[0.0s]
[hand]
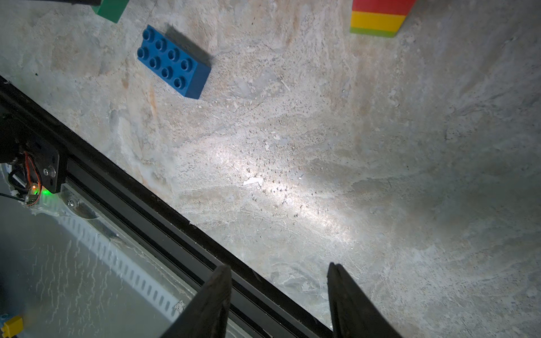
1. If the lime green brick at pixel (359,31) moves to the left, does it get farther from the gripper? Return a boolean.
False
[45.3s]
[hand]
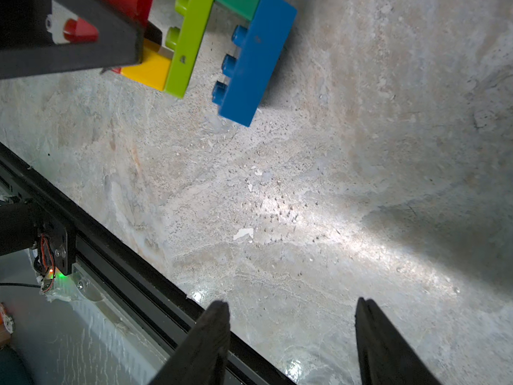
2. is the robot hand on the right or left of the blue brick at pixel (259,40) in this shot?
right
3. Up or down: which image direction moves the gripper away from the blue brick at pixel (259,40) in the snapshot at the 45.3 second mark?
down
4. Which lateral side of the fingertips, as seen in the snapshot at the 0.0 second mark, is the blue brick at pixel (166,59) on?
left
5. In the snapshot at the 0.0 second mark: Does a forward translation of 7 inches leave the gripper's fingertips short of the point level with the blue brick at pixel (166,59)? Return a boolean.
False
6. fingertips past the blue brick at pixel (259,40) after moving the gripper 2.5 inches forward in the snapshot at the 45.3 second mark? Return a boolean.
False
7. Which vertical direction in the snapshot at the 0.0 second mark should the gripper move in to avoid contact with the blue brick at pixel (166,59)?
down
